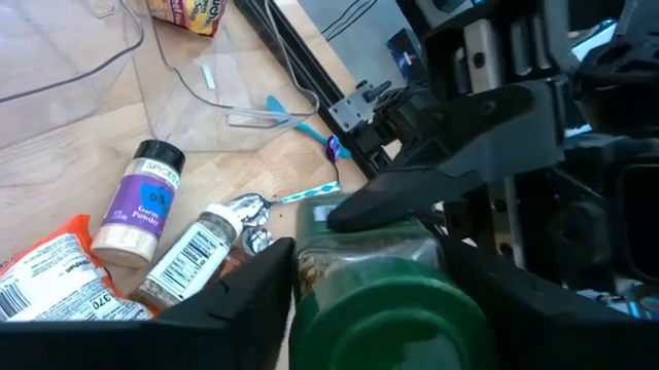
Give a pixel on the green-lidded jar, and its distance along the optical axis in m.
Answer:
(376, 278), 0.071 m

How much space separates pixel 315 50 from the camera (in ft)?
2.12

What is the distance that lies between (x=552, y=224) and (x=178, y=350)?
0.15 meters

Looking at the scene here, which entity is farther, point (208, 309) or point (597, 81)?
point (597, 81)

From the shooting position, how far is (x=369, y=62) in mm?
2713

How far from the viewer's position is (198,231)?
0.994 feet

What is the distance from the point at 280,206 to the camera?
0.43 meters

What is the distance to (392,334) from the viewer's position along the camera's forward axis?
66 millimetres

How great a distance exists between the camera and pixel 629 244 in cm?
12.3

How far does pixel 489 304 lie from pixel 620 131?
0.17 metres

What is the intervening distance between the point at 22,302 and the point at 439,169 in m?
0.27

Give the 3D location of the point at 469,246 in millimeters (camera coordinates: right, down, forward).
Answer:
(39, 16, 95)

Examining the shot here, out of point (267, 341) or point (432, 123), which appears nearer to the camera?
point (267, 341)

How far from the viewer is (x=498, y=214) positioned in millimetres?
147

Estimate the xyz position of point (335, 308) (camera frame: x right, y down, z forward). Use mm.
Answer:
(1, 24, 67)

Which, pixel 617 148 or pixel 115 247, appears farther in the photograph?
pixel 115 247

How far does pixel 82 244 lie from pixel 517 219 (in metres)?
0.30

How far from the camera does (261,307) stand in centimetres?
7.3
